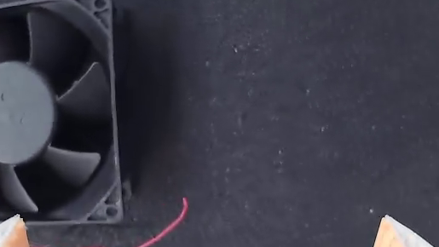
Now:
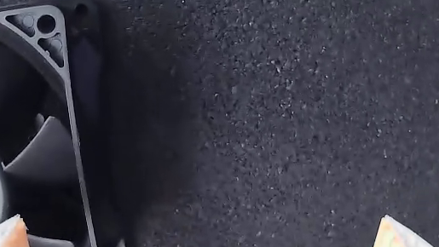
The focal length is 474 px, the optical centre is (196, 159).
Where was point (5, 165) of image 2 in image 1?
[58, 97]
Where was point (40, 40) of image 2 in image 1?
[95, 13]
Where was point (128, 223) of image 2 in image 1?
[132, 162]
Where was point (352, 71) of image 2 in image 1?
[287, 46]
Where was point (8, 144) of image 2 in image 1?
[58, 85]
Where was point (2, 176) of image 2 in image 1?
[54, 106]
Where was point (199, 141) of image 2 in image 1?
[184, 97]
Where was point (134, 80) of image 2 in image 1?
[141, 55]
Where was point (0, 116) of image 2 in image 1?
[54, 65]
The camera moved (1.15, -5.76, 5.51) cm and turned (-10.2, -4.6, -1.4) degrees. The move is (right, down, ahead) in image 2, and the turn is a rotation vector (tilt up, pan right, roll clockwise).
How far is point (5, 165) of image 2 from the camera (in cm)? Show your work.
Same point in image 1: (58, 97)
Lens distortion: too large to triangulate
Depth: about 11.7 cm
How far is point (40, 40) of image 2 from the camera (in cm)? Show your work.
Same point in image 1: (95, 13)
Lens distortion: too large to triangulate
Depth: about 10.0 cm
